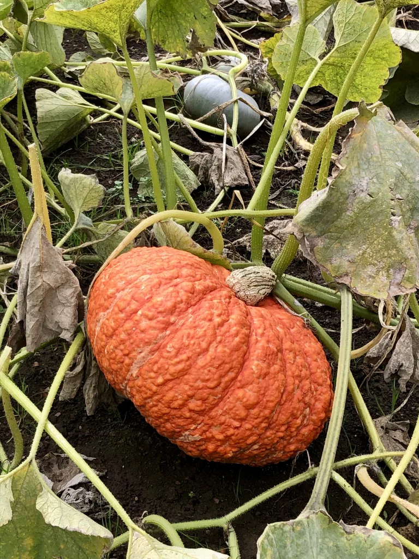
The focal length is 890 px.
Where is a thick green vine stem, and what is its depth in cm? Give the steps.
Location: (275, 141)
Opposite edges: (253, 259), (304, 2)
Apparent size = √((304 − 253)² + (259 − 2)²) = 262 px
True size ≈ 39.4 cm
Depth = focal length × true size ÷ apparent size = 890 × 39.4 ÷ 262 = 133.8 cm
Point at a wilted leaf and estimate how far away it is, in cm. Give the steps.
Location: (45, 290)
Opposite edges: (34, 222), (53, 336)
Apparent size = √((53 − 34)² + (336 − 222)²) = 116 px
True size ≈ 15.8 cm
Depth = focal length × true size ÷ apparent size = 890 × 15.8 ÷ 116 = 121.2 cm
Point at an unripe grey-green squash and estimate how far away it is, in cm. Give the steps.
Location: (217, 95)
Opposite edges: (186, 86), (258, 123)
Apparent size = √((258 − 186)² + (123 − 86)²) = 81 px
True size ≈ 17.8 cm
Depth = focal length × true size ÷ apparent size = 890 × 17.8 ÷ 81 = 195.6 cm
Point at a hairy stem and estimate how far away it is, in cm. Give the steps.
Location: (336, 405)
Opposite edges: (319, 509), (349, 291)
Apparent size = √((349 − 319)² + (509 − 291)²) = 220 px
True size ≈ 26.4 cm
Depth = focal length × true size ÷ apparent size = 890 × 26.4 ÷ 220 = 106.8 cm
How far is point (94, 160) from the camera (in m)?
1.871
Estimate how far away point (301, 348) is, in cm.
122.8
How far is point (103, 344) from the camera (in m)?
1.198
